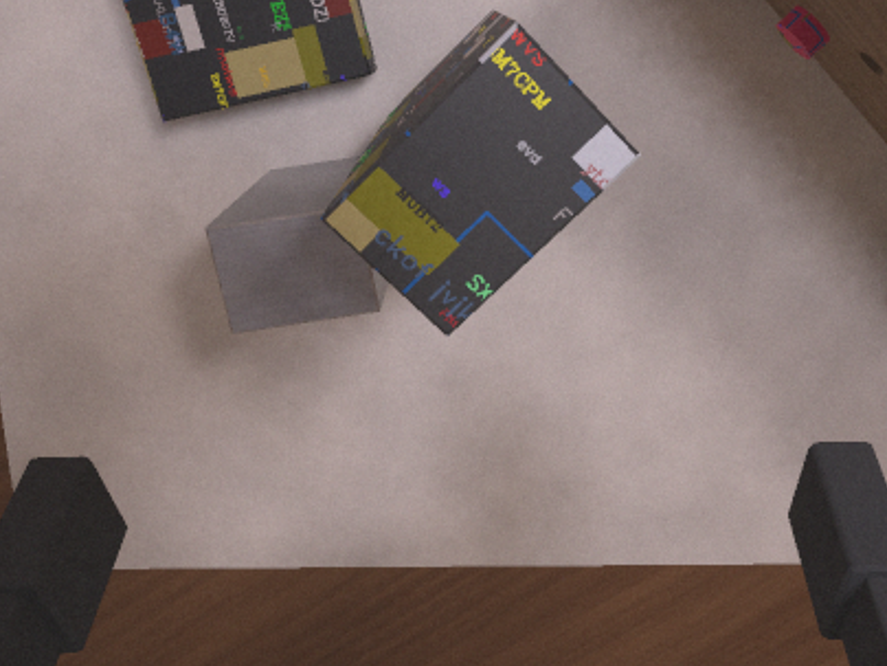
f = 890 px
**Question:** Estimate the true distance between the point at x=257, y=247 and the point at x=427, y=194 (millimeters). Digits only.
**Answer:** 88

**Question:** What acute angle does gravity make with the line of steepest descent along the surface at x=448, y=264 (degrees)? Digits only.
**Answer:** 90

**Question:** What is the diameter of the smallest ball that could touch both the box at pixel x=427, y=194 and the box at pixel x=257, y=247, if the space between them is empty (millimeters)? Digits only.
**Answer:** 10

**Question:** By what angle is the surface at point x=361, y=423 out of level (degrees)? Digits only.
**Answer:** 0

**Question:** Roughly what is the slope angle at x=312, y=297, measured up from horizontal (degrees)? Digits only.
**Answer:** 0

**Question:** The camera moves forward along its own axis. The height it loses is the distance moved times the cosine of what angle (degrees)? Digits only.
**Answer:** 21

